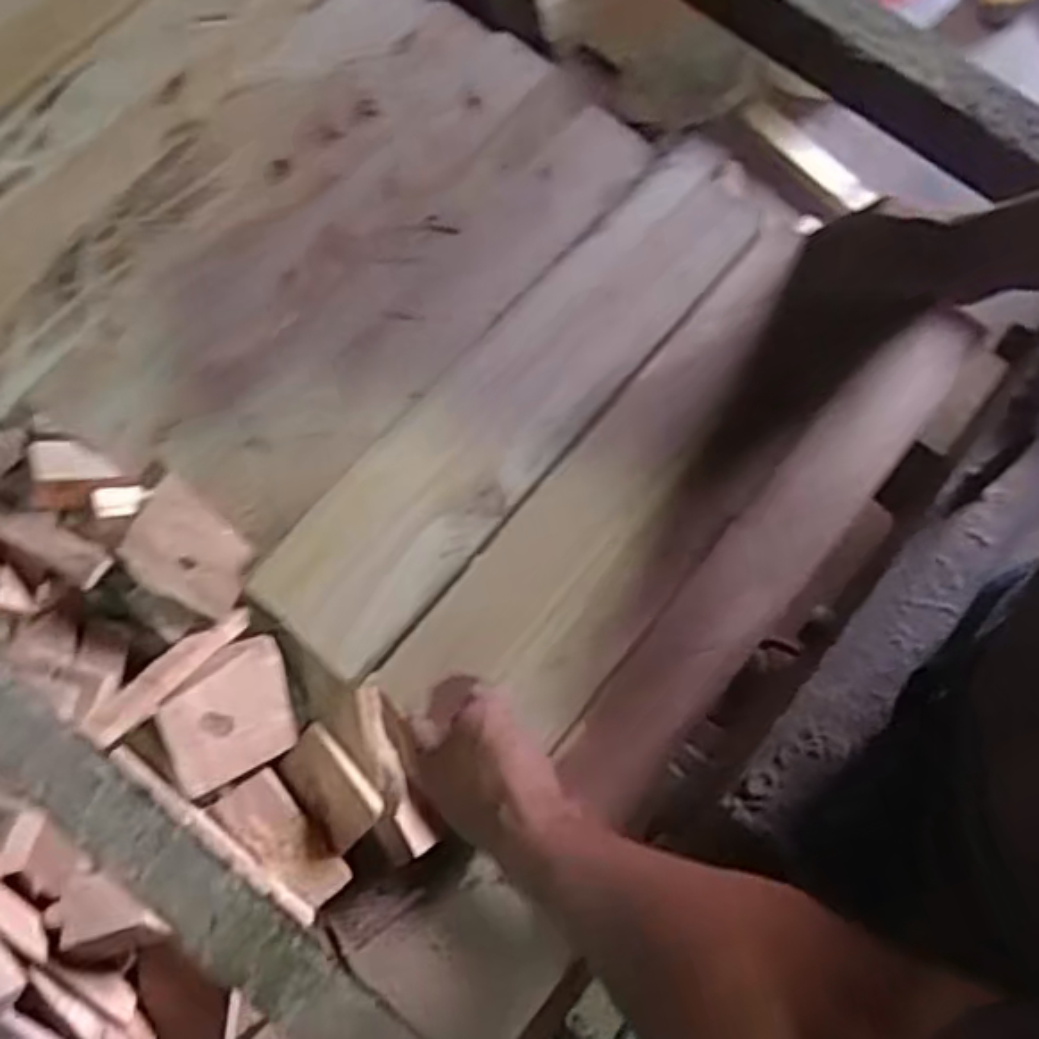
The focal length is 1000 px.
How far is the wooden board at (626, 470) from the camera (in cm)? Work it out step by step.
Edges: (788, 236), (386, 696)
Actual span ≈ 40.8 cm
Apparent span = √((788 − 386)² + (696 − 236)²) = 611 px
Depth = focal length × actual span ÷ apparent span = 1000 × 40.8 ÷ 611 = 66.8 cm
